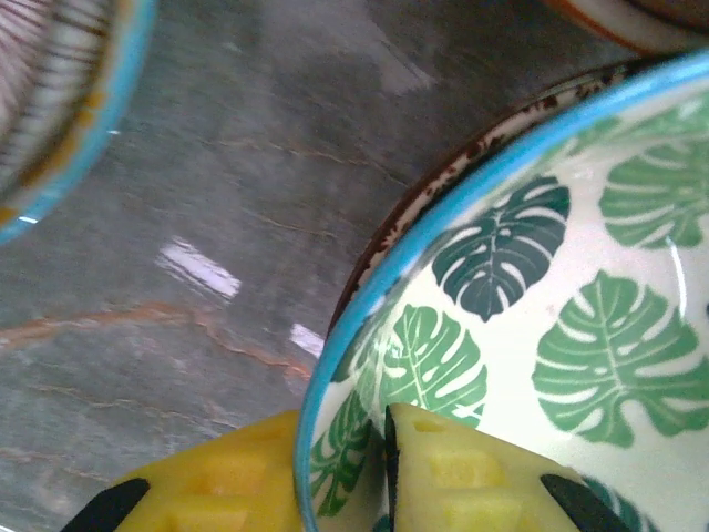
> Let me check the distance from the leaf-patterned bowl seen at (576, 333) to the spot at (452, 104). Answer in centimeters.
Approximately 7 centimeters.
> Please report the distance between the lens and the spot at (452, 104). Answer in centimeters.
About 12 centimeters from the camera.
> Please report the distance between the lens and the leaf-patterned bowl seen at (576, 333). Answer in centimeters.
Around 10 centimeters.
> What's the z-distance of the spot at (150, 80) from the camera? Answer in centimeters.
Close to 12 centimeters.
